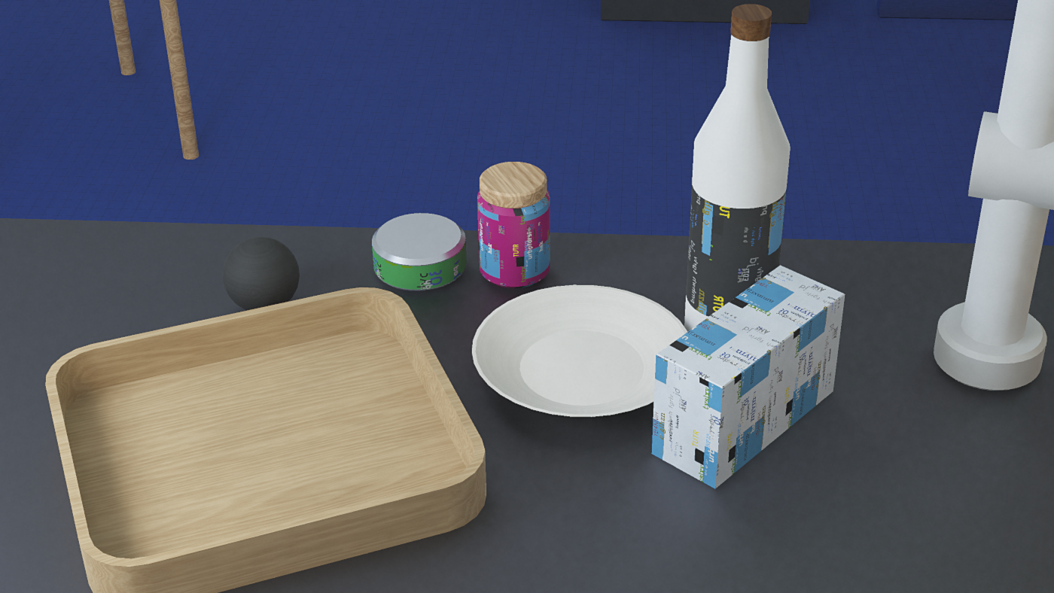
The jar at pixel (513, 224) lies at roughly five feet from the camera.
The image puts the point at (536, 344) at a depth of five feet.
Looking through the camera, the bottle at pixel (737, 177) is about four feet away.
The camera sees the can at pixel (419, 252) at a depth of five feet.
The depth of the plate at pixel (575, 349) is five feet.
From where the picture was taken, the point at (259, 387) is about four feet away.
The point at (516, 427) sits four feet from the camera.
